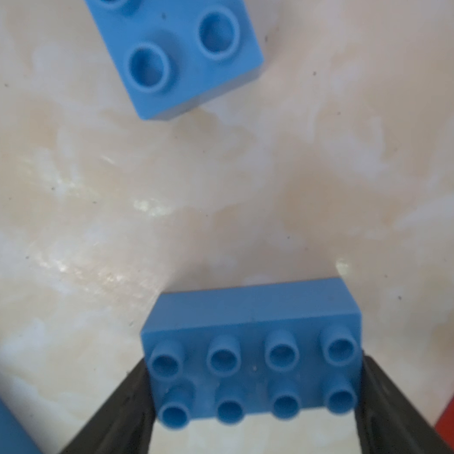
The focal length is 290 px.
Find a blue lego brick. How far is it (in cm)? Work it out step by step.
Pixel: (258, 349)
Endpoints: (146, 363), (361, 344)
Size in pixels = √((361 − 146)² + (363 − 344)²) = 216 px
True size ≈ 6.0 cm
Distance from the camera = focal length × true size ÷ size in pixels = 290 × 6.0 ÷ 216 = 8.1 cm
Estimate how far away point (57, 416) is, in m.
0.112
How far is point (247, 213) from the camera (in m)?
0.094
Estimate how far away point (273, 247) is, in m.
0.097
